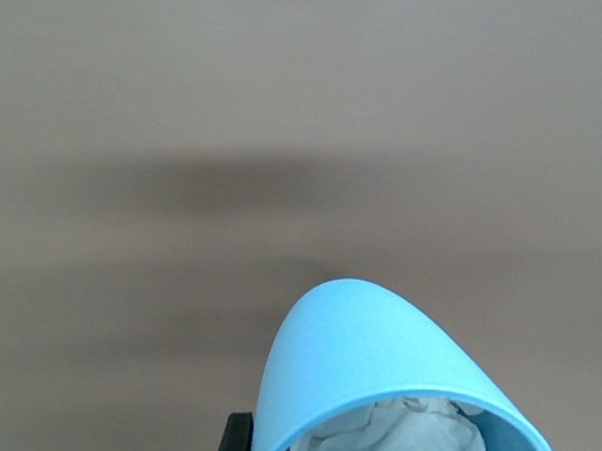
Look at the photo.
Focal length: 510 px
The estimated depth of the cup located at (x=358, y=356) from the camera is 0.14 metres.
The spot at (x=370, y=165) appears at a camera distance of 0.27 metres.
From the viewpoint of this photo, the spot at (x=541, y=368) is 0.32 metres away.
